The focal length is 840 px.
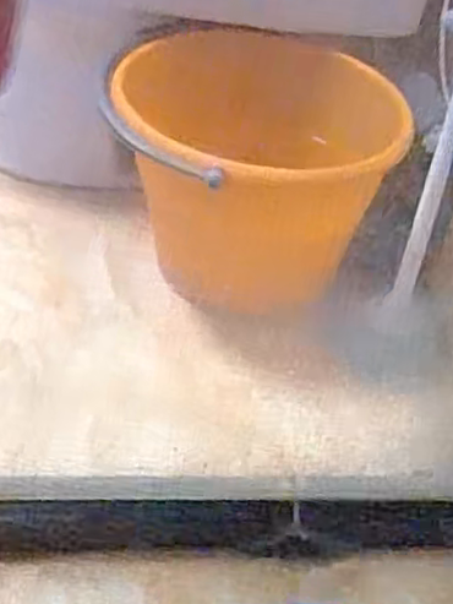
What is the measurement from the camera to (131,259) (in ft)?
3.673

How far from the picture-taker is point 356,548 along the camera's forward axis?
0.856m

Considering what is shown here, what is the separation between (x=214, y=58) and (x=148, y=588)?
598mm

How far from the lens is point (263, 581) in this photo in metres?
0.839

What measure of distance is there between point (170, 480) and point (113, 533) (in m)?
0.074

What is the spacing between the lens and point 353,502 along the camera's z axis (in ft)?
2.790

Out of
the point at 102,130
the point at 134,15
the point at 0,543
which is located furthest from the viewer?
the point at 102,130

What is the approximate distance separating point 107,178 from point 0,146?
0.161 meters

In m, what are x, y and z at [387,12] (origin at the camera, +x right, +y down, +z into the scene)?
(0.181, -0.325, 0.927)

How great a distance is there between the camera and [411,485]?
841mm

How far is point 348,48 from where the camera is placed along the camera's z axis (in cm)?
97.9

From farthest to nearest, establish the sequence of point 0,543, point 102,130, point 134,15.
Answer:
point 102,130 → point 134,15 → point 0,543

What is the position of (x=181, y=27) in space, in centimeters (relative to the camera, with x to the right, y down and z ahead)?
(-5.3, -32.3, 97.8)

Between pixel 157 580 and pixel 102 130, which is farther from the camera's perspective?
pixel 102 130

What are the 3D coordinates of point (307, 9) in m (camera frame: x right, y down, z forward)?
(0.093, -0.336, 0.947)

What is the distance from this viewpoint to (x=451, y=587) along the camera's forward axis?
2.810ft

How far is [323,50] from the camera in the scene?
981 mm

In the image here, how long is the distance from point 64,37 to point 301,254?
1.311ft

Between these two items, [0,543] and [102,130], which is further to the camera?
[102,130]

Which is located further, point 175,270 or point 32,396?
point 175,270

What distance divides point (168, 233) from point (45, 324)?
206mm

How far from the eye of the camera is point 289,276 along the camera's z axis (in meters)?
1.080

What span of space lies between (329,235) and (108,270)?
0.966 ft
